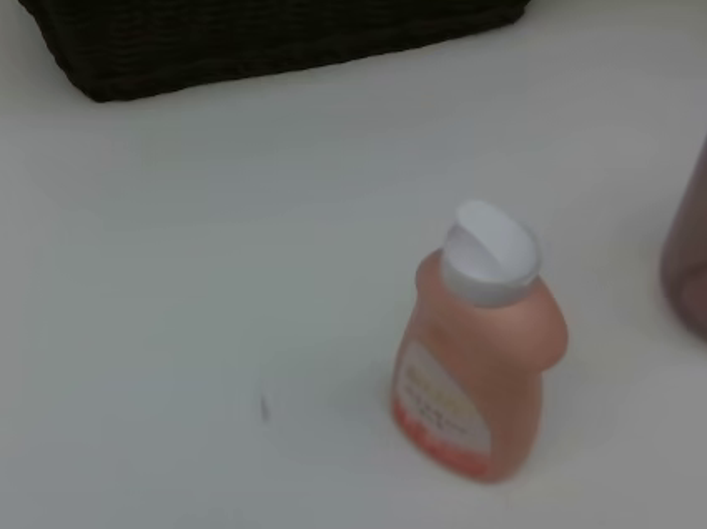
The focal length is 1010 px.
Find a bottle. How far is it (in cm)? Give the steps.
Pixel: (473, 358)
Edge pixels: (411, 317), (551, 365)
Apparent size = sqrt((551 - 411)**2 + (365 - 317)**2) = 148 px
True size ~ 4.7 cm
Depth = focal length * true size / apparent size = 1010 * 4.7 / 148 = 32.1 cm
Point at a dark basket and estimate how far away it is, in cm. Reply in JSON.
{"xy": [260, 10], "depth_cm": 46.0}
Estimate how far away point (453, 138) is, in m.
0.474
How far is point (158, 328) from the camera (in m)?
0.416
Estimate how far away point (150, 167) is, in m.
0.470
